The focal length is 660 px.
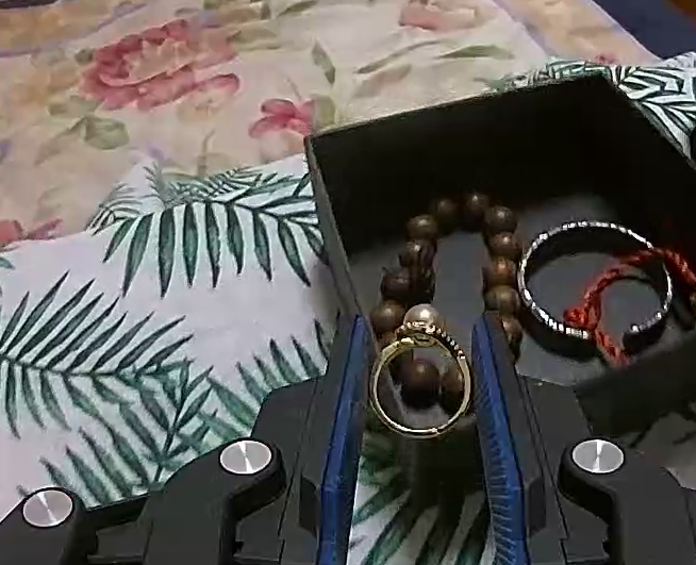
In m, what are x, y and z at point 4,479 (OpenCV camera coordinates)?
(-0.132, 0.080, 0.220)

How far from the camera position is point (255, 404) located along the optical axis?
0.23 metres

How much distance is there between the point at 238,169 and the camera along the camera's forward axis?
776 mm

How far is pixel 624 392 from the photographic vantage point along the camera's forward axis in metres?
0.17

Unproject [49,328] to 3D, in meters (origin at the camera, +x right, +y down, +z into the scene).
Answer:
(-0.130, 0.024, 0.266)

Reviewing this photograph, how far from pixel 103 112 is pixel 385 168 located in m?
0.78

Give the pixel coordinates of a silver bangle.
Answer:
(590, 289)

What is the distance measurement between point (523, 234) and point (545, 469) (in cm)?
20.0

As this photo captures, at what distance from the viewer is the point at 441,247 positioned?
0.27 m

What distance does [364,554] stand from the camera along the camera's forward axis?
19.5 cm

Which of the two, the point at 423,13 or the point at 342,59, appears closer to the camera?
the point at 342,59

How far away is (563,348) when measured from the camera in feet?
0.75

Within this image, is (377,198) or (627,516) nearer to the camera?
(627,516)

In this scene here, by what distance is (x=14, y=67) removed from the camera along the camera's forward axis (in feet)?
3.37

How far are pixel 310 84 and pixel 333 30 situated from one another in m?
0.16

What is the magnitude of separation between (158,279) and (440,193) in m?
0.13

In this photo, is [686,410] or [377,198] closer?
[686,410]

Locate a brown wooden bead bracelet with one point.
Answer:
(470, 216)

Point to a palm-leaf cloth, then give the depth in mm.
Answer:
(17, 351), 258 mm

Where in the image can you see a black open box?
(678,158)

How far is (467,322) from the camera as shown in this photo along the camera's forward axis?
246 mm
